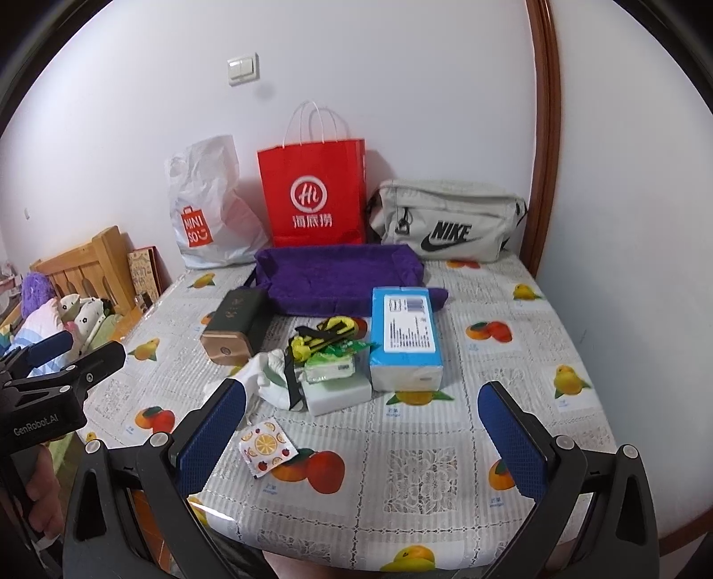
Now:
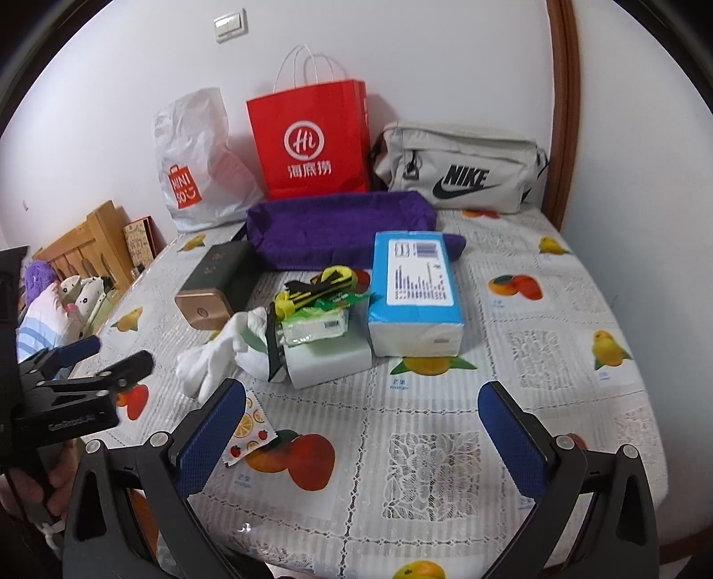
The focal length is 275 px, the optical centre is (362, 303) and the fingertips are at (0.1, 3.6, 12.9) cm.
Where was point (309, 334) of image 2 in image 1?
[326, 374]
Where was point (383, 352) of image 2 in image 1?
[380, 388]
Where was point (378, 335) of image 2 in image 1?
[376, 375]
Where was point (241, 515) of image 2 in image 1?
[269, 516]
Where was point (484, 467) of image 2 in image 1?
[460, 473]
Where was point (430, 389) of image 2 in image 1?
[417, 415]
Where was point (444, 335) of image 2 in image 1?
[428, 374]
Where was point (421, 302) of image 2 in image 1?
[410, 349]
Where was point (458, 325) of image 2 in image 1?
[439, 367]
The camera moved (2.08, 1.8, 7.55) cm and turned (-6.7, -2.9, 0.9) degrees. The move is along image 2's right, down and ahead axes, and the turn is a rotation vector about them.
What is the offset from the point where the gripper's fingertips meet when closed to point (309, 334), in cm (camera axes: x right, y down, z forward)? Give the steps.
In image 1: (326, 374)
Lens distortion: small
With the camera's turn undone = (326, 374) rotated by (6.7, 2.9, -0.9) degrees = (342, 341)
Parallax in x = 342 - 309 = 33 px
Pixels from centre = 342 - 362 = -20 px
Depth = (focal length × move right - pixels from centre × move ahead) / parallax = (275 × 2.08 - (-20) × 7.55) / 33 = (572 - (-151)) / 33 = 723 / 33 = 21.9 cm
Right of the camera = (x - centre x) × depth / focal length = (309 - 362) × 21.9 / 275 = -4.2 cm
Down from the camera = (y - centre y) × depth / focal length = (334 - 303) × 21.9 / 275 = 2.5 cm
From the fingertips = (right, down, depth) - fingertips = (-4.2, 2.5, 21.9) - (0.1, 3.6, 12.9) = (-4.3, -1.1, 9.0) cm
Would closing now pinch that exact spot? no
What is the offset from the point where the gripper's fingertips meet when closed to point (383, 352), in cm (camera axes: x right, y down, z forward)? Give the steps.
In image 1: (380, 388)
Lens distortion: too large to triangulate
Depth by eye ≈ 27.7 cm
Right of the camera ≈ 2.1 cm
Down from the camera ≈ 5.1 cm
From the fingertips = (right, down, depth) - fingertips = (2.1, 5.1, 27.7) - (0.1, 3.6, 12.9) = (2.0, 1.5, 14.8) cm
Would closing now pinch that exact spot? no
